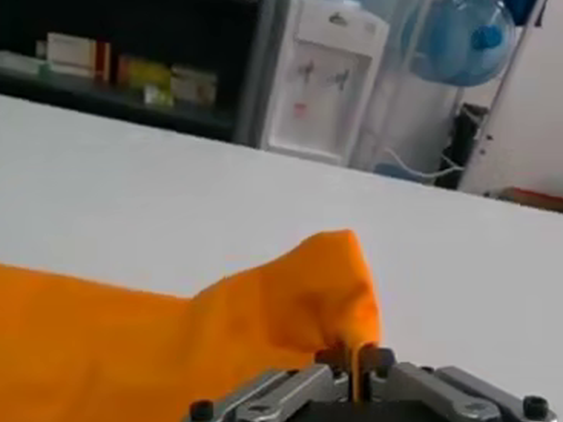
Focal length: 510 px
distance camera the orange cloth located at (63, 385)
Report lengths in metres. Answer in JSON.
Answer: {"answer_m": 0.26}
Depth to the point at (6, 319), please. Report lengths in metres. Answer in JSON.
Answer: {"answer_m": 0.28}
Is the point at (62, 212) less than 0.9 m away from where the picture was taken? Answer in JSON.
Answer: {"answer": true}
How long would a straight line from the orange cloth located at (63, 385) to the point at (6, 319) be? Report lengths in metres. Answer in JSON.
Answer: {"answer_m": 0.05}
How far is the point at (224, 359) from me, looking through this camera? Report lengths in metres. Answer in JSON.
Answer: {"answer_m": 0.28}
